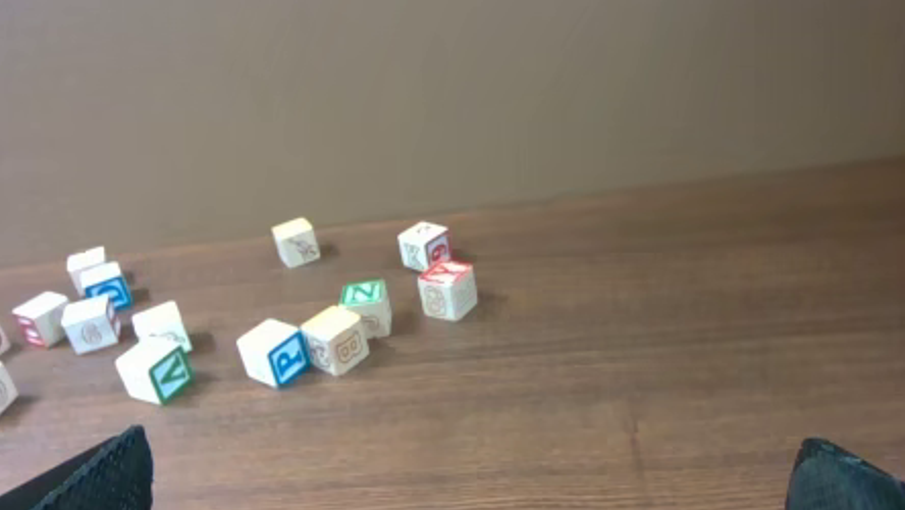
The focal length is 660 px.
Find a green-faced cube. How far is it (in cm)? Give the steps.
Location: (365, 298)
Edges: (361, 281), (372, 337)
Apparent span = √((372 − 361)² + (337 − 281)²) = 57 px
Real span ≈ 4.0 cm
Depth = focal length × real span / apparent span = 660 × 4.0 / 57 = 46.3 cm
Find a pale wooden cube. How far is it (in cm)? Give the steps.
Location: (270, 347)
Edges: (244, 368), (303, 339)
Apparent span = √((303 − 244)² + (368 − 339)²) = 66 px
Real span ≈ 4.3 cm
Depth = focal length × real span / apparent span = 660 × 4.3 / 66 = 43.0 cm
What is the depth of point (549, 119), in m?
0.604
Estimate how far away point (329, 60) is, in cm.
58.3
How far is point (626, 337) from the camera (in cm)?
42.4
